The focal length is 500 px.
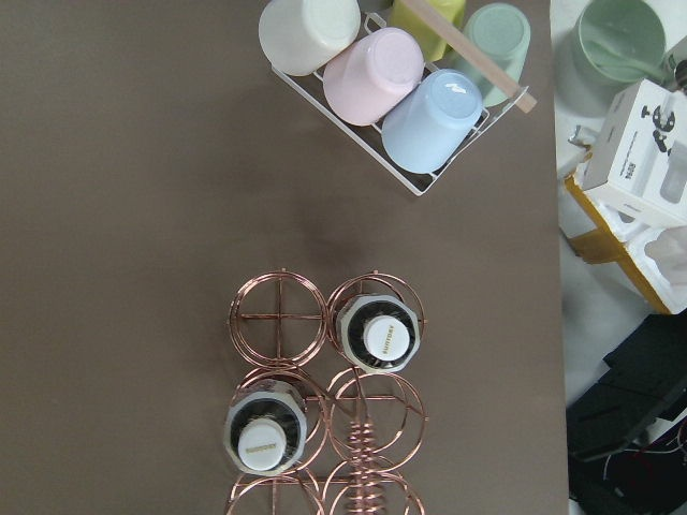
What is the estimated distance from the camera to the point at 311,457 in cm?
53.8

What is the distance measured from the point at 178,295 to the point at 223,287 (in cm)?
4.8

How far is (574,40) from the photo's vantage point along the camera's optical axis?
81.3 centimetres

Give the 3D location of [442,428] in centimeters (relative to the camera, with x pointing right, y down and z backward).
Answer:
(11.2, 19.1, -56.8)

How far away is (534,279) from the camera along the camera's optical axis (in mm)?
603

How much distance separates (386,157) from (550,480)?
16.66 inches

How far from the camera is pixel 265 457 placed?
1.221 ft

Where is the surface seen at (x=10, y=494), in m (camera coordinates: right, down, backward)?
(-0.331, 0.232, -0.491)

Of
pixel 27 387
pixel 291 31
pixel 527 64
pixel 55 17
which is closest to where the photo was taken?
pixel 291 31

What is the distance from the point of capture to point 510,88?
481mm

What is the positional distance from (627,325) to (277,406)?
61.9 centimetres

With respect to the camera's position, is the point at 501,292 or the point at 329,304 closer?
the point at 329,304

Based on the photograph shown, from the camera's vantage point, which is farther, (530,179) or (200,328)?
(530,179)

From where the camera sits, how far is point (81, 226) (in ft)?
1.725

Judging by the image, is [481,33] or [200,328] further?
[200,328]

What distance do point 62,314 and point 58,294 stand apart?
2.2cm

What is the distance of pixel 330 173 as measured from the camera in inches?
22.66

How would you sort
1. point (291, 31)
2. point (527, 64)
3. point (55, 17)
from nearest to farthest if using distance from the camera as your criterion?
point (291, 31), point (55, 17), point (527, 64)

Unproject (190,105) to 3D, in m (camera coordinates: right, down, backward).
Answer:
(-0.171, -0.173, -0.557)

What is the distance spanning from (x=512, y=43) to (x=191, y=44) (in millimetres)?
348

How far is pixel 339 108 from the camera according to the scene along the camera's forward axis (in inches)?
21.25

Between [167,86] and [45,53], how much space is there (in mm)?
132

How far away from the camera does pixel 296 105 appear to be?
0.577 metres
